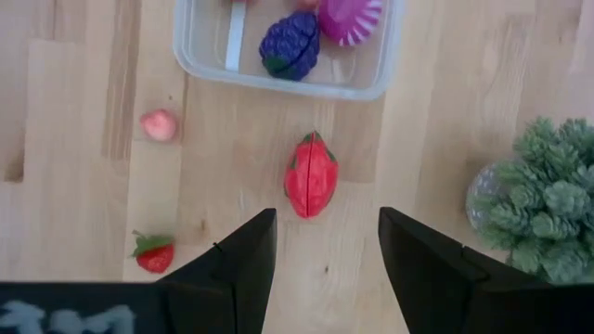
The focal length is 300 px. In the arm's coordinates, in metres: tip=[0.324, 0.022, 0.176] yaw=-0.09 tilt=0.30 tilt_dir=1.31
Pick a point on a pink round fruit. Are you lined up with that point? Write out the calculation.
Pink round fruit: at (347, 17)
Spot straight below the gripper: (303, 180)
Offset right in the picture ≈ 0.035 m
Offset up in the picture ≈ 0.132 m
Picture right, in the arm's axes = (cos(yaw), sin(yaw)) = (cos(-0.09), sin(-0.09)) = (0.996, -0.090)
Picture up, in the arm's axes = (-sin(yaw), cos(yaw)) = (0.090, 0.996)
Move = offset right × picture right + offset up × picture up = 0.035 × (0.996, -0.090) + 0.132 × (0.090, 0.996) = (0.047, 0.128) m
Goal = tip + move = (0.324, 0.022) + (0.047, 0.128) = (0.371, 0.150) m
Distance to move = √(0.047² + 0.128²) = 0.136 m
Lined up (within 0.02 m)? 0.136 ≥ 0.02, so no
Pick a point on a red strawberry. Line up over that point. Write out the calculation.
Red strawberry: at (312, 168)
Spot straight below the gripper: (303, 180)
Offset right in the picture ≈ 0.008 m
Offset up in the picture ≈ 0.011 m
Picture right, in the arm's axes = (cos(yaw), sin(yaw)) = (cos(-0.09), sin(-0.09)) = (0.996, -0.090)
Picture up, in the arm's axes = (-sin(yaw), cos(yaw)) = (0.090, 0.996)
Move = offset right × picture right + offset up × picture up = 0.008 × (0.996, -0.090) + 0.011 × (0.090, 0.996) = (0.009, 0.010) m
Goal = tip + move = (0.324, 0.022) + (0.009, 0.010) = (0.333, 0.032) m
Distance to move = √(0.009² + 0.010²) = 0.013 m
Lined up already (within 0.02 m)? 0.013 < 0.02, so yes
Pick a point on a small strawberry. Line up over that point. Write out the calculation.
Small strawberry: at (153, 251)
Spot straight below the gripper: (303, 180)
Offset right in the picture ≈ -0.131 m
Offset up in the picture ≈ -0.064 m
Picture right, in the arm's axes = (cos(yaw), sin(yaw)) = (cos(-0.09), sin(-0.09)) = (0.996, -0.090)
Picture up, in the arm's axes = (-sin(yaw), cos(yaw)) = (0.090, 0.996)
Move = offset right × picture right + offset up × picture up = -0.131 × (0.996, -0.090) + (-0.064) × (0.090, 0.996) = (-0.136, -0.052) m
Goal = tip + move = (0.324, 0.022) + (-0.136, -0.052) = (0.188, -0.030) m
Distance to move = √((-0.136)² + (-0.052)²) = 0.146 m
Lined up already (within 0.02 m)? 0.146 ≥ 0.02, so no
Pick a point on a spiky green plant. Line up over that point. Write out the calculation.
Spiky green plant: at (536, 225)
Spot straight below the gripper: (303, 180)
Offset right in the picture ≈ 0.157 m
Offset up in the picture ≈ -0.026 m
Picture right, in the arm's axes = (cos(yaw), sin(yaw)) = (cos(-0.09), sin(-0.09)) = (0.996, -0.090)
Picture up, in the arm's axes = (-sin(yaw), cos(yaw)) = (0.090, 0.996)
Move = offset right × picture right + offset up × picture up = 0.157 × (0.996, -0.090) + (-0.026) × (0.090, 0.996) = (0.154, -0.040) m
Goal = tip + move = (0.324, 0.022) + (0.154, -0.040) = (0.478, -0.018) m
Distance to move = √(0.154² + (-0.040)²) = 0.159 m
Lined up already (within 0.02 m)? 0.159 ≥ 0.02, so no
